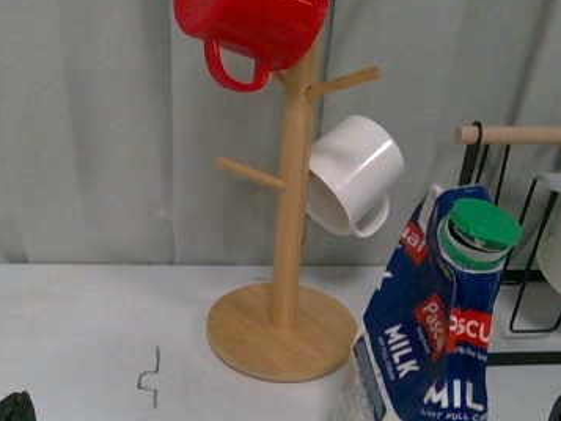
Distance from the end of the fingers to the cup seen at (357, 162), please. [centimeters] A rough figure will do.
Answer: 38 cm
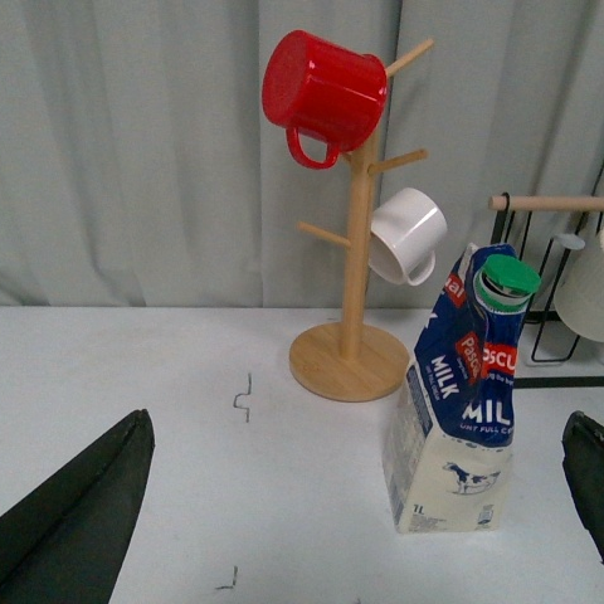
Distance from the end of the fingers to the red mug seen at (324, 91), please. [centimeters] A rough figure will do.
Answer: 30 cm
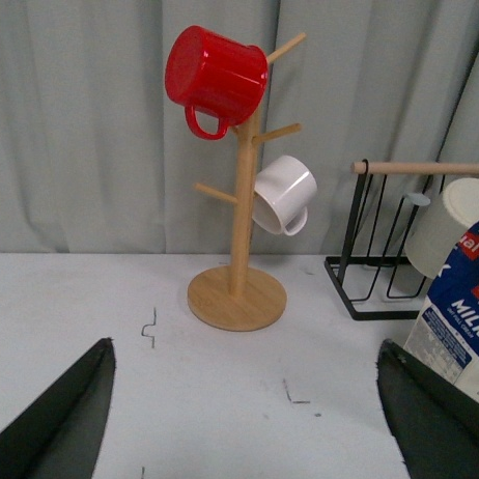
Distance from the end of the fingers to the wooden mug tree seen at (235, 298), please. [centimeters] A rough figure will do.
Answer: 42 cm
